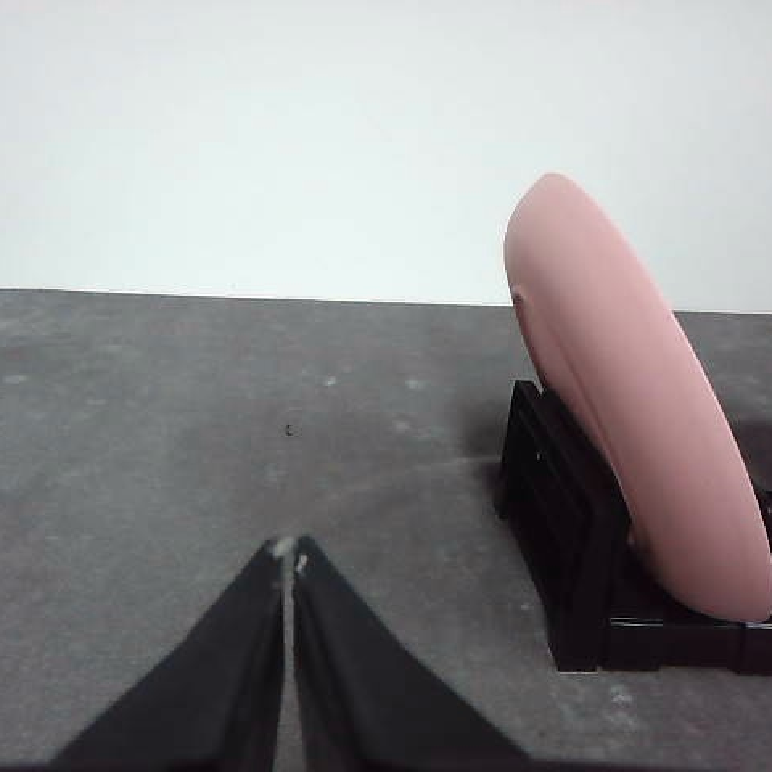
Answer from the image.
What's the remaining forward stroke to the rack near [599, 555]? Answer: Approx. 0.136 m.
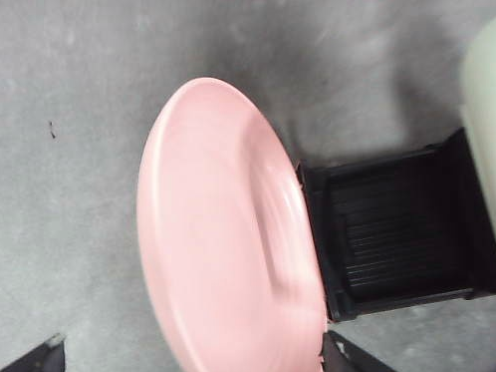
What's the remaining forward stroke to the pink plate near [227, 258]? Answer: Approx. 0.144 m.
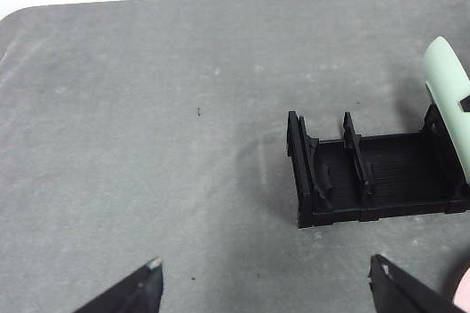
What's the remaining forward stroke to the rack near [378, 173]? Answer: Approx. 0.381 m.
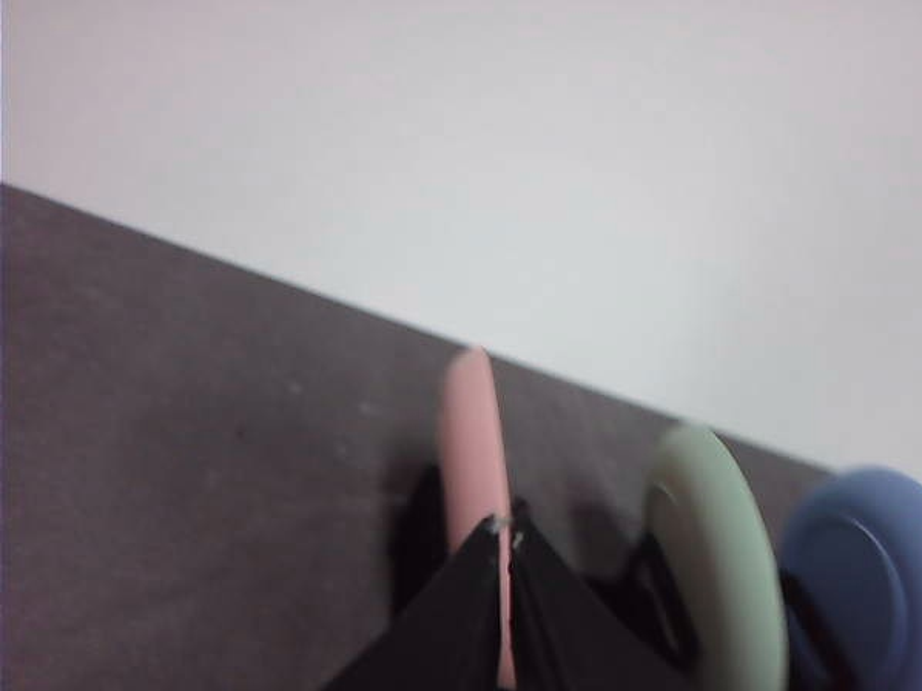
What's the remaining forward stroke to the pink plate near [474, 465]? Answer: Approx. 0.191 m.
